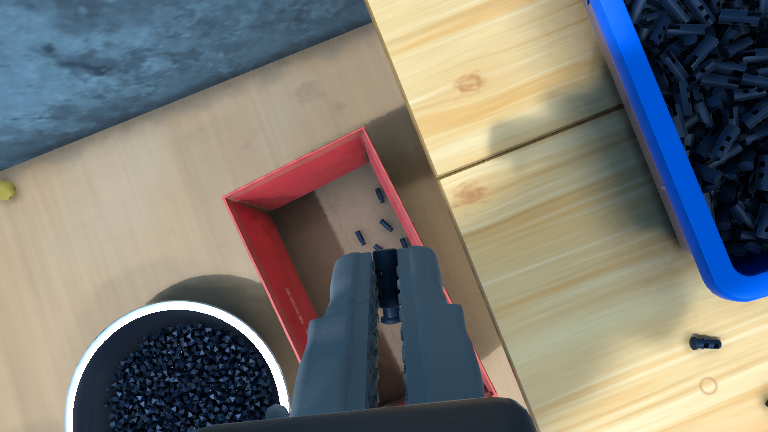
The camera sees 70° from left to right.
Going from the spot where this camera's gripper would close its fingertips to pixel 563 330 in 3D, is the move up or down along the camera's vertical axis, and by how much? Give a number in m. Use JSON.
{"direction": "down", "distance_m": 0.046}

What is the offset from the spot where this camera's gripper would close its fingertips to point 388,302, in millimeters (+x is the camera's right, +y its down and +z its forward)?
(0, 8, -4)

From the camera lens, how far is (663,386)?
30.2 cm

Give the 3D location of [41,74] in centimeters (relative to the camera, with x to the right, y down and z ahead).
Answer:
(-39.6, -16.4, 63.9)

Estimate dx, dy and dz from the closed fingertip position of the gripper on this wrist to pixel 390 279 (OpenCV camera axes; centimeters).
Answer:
(0.1, 0.1, -0.4)

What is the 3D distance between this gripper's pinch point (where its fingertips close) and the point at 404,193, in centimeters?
64.6

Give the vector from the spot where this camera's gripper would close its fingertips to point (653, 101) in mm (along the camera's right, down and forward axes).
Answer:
(125, -71, 91)

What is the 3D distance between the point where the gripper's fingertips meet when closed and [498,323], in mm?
161

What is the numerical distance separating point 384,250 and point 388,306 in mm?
17

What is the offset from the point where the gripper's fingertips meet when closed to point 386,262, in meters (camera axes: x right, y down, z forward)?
(0.000, -0.004, -0.004)

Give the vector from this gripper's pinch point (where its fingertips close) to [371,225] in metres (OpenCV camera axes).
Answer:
(-0.019, -0.004, 0.638)

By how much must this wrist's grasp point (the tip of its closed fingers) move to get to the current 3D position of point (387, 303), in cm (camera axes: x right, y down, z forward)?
(0.0, 0.8, -0.4)

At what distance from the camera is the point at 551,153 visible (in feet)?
1.034

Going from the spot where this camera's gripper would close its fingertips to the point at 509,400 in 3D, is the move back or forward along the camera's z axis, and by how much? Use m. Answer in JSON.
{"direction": "back", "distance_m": 0.120}

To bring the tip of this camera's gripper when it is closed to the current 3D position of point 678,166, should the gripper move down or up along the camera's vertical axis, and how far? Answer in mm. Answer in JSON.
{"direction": "up", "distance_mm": 41}

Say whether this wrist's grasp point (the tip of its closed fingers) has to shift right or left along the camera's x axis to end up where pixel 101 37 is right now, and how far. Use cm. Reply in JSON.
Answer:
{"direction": "left", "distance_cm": 31.5}

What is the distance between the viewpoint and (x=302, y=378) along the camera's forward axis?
10.8 cm

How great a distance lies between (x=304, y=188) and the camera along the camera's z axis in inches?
29.58
